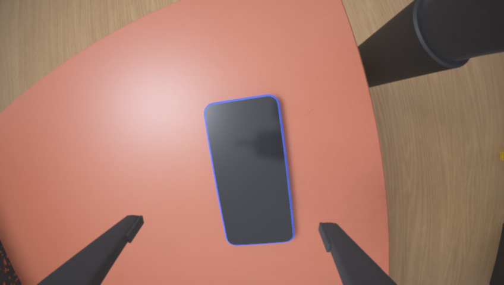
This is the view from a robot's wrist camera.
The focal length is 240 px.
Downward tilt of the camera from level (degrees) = 80°
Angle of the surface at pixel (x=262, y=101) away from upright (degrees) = 90°
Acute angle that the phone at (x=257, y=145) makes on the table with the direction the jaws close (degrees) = 81°
